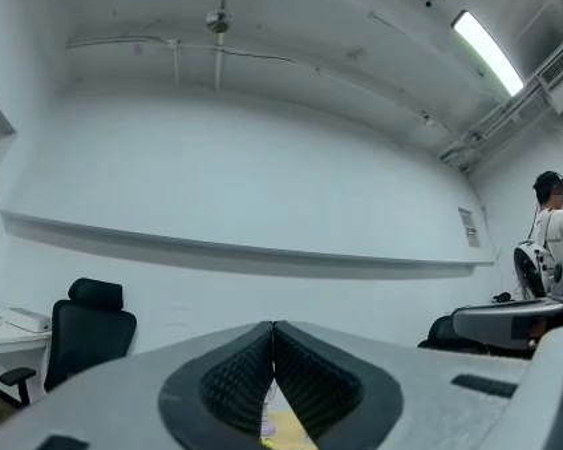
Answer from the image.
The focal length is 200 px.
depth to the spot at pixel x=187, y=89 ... 1.68 m
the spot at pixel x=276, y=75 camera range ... 1.75 m
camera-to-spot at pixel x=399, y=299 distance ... 1.66 m
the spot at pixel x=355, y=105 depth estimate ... 2.07 m
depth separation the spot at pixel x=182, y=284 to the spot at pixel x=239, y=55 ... 0.26 m
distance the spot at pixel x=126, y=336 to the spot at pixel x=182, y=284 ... 0.47 m
